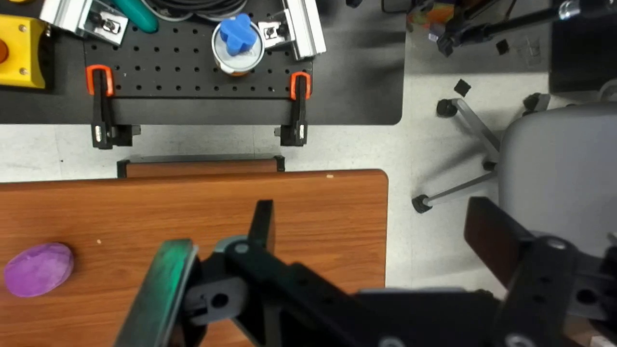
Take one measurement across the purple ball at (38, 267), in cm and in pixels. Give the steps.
Physical size ≈ 5.6 cm
Endpoints: (28, 248), (50, 291)
Apparent size = √((50 - 28)² + (291 - 248)²) = 48 px
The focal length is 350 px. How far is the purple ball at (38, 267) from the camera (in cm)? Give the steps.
Depth = focal length × physical size / apparent size = 350 × 5.6 / 48 = 40.8 cm
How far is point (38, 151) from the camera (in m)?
1.073
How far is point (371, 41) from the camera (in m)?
0.546
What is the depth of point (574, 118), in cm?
87.8
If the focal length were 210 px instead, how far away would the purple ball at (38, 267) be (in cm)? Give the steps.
Depth = focal length × physical size / apparent size = 210 × 5.6 / 48 = 24.5 cm
